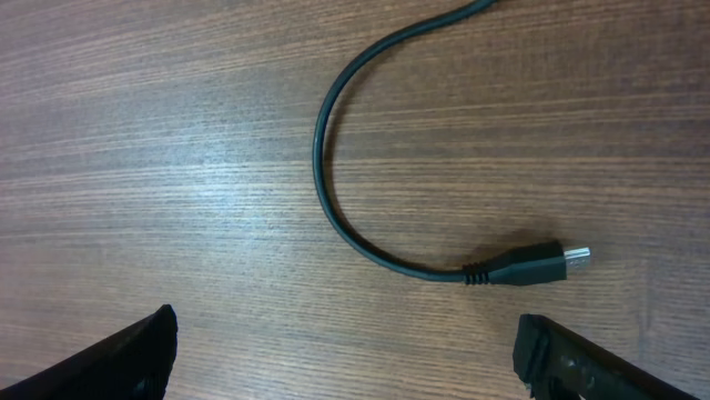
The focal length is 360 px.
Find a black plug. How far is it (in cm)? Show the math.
Location: (536, 265)
Edge pixels: (467, 277), (589, 254)
Apparent span = sqrt((589 - 467)^2 + (277 - 254)^2) = 124 px
Actual span: about 5.4 cm
Depth = focal length * actual span / apparent span = 360 * 5.4 / 124 = 15.7 cm
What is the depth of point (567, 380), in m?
0.08
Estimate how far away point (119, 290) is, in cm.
24.1
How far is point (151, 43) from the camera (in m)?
0.23
